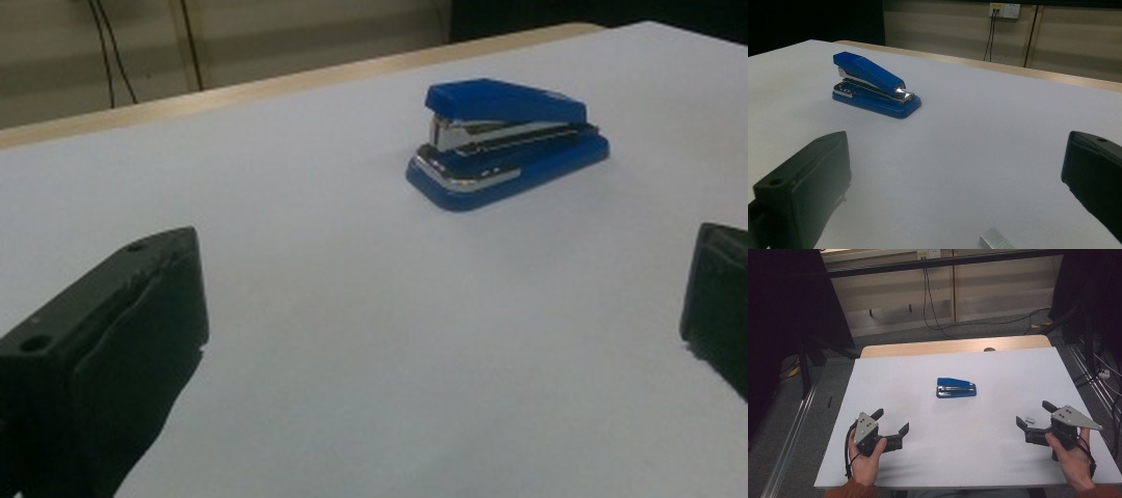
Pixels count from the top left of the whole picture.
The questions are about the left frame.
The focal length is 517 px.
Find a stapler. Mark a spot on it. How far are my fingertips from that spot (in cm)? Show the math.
Where the fingertips would meet: pixel (436, 247), depth ≈ 11.4 cm
Stapler: pixel (507, 140), depth ≈ 30.4 cm
Forward = object depth - fingertip depth = 30.4 - 11.4 = 19.0 cm
Right of the fingertips ≈ 5.8 cm
Down from the fingertips ≈ -5.0 cm
Straight-line distance = √(forward² + right² + down²) = √(19.0² + 5.8² + (-5.0)²) = 20.5 cm
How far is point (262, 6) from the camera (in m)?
1.466
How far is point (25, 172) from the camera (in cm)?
32.3
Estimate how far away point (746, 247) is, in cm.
7.3
